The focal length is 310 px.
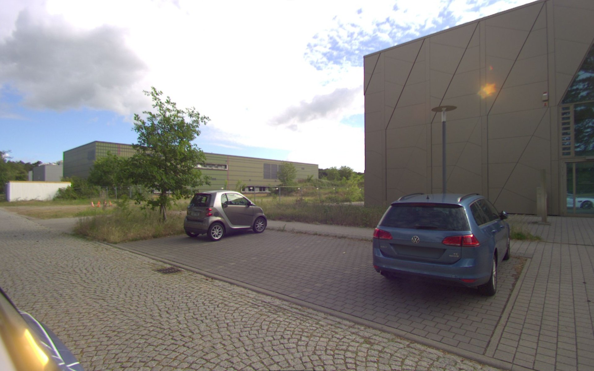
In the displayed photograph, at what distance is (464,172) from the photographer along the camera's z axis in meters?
16.4

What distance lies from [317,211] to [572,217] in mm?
10797

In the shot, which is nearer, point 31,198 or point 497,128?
point 497,128

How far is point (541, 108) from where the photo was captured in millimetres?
14318

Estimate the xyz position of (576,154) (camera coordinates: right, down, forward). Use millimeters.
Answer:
(12445, -1277, 13527)

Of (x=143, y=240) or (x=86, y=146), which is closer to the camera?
(x=143, y=240)

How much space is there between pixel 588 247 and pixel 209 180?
1305 centimetres

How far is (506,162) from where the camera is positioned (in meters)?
15.2

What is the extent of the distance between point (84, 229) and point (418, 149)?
55.3ft

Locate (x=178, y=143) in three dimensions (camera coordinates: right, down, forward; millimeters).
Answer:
(-4788, -1664, 12967)

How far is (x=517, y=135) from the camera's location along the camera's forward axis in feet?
48.9

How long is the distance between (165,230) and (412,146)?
14.2 m

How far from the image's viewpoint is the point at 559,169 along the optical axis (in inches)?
547

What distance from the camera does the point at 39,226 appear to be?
48.5ft

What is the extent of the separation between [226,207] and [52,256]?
181 inches

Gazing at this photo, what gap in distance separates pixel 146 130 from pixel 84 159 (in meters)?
59.1

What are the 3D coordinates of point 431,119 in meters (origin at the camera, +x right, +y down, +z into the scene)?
(7.90, -3.62, 17.54)

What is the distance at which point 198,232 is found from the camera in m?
9.64

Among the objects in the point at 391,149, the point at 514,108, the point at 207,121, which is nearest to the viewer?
the point at 207,121

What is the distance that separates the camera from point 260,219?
11.0 m

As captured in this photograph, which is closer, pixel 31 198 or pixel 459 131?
pixel 459 131

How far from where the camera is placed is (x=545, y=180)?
14183mm

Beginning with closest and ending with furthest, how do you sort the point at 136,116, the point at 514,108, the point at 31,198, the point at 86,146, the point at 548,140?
the point at 136,116 < the point at 548,140 < the point at 514,108 < the point at 31,198 < the point at 86,146
